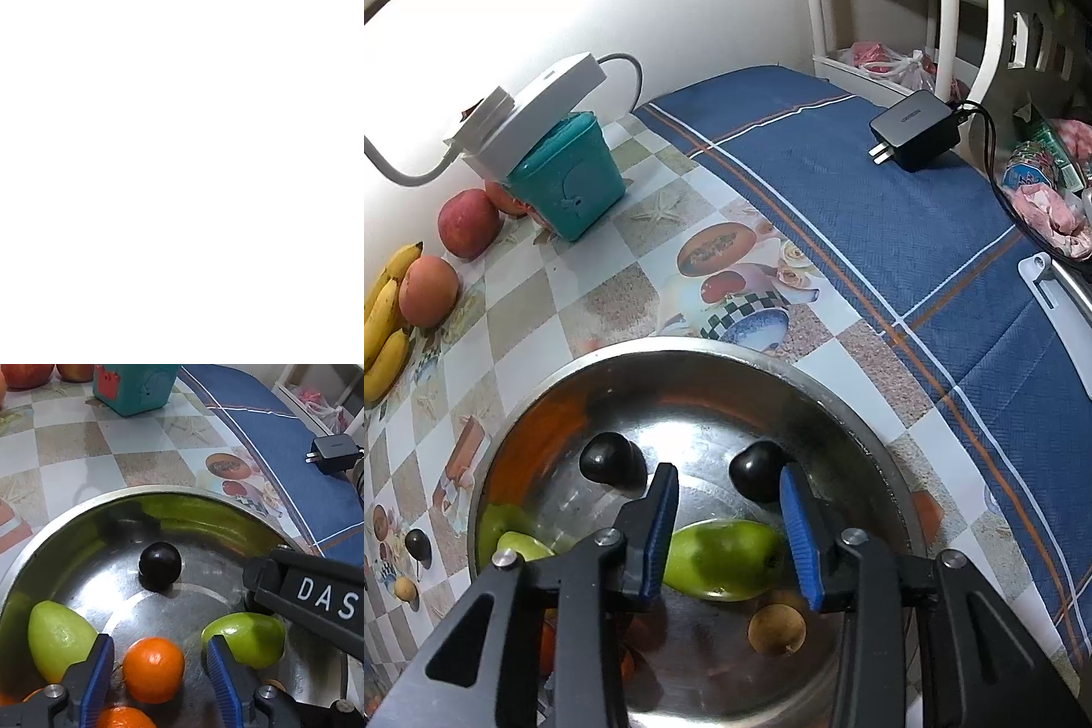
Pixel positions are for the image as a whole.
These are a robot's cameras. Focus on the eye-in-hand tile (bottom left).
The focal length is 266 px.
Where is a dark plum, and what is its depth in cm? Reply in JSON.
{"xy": [160, 566], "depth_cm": 16.8}
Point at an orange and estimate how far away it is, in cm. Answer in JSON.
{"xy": [153, 669], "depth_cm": 12.0}
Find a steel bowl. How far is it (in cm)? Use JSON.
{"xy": [84, 526], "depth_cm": 16.0}
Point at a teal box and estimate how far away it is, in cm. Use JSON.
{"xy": [138, 378], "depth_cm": 21.3}
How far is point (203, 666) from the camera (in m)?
0.165
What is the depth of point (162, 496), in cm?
17.7
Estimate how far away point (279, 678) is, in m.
0.171
